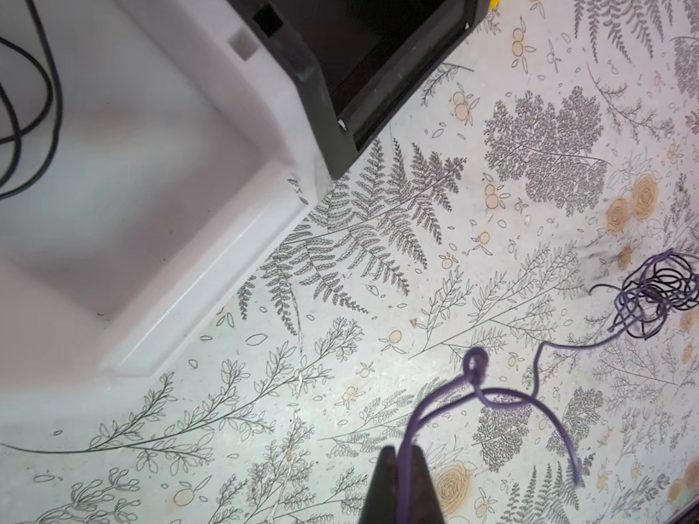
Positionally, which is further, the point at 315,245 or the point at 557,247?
the point at 557,247

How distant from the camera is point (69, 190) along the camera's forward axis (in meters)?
0.172

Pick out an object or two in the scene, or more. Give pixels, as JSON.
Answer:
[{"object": "purple strand", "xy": [475, 363]}]

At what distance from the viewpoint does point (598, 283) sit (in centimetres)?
30.4

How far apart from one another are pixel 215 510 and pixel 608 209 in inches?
13.49

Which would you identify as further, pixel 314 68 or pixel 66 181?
pixel 66 181

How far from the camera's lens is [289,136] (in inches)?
5.33

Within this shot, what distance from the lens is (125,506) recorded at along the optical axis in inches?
8.03

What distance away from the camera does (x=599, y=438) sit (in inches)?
13.37

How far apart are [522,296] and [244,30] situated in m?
0.245

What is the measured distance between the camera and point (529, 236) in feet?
0.877

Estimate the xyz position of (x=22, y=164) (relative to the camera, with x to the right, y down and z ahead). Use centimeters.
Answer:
(-12.5, -3.6, 16.6)

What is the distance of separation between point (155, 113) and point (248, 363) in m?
0.120

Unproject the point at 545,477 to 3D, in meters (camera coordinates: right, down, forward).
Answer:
(0.174, 0.177, 0.319)

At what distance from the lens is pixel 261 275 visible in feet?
0.678

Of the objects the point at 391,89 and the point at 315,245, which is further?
the point at 315,245

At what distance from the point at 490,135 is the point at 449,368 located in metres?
0.152

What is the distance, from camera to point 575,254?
0.288 m
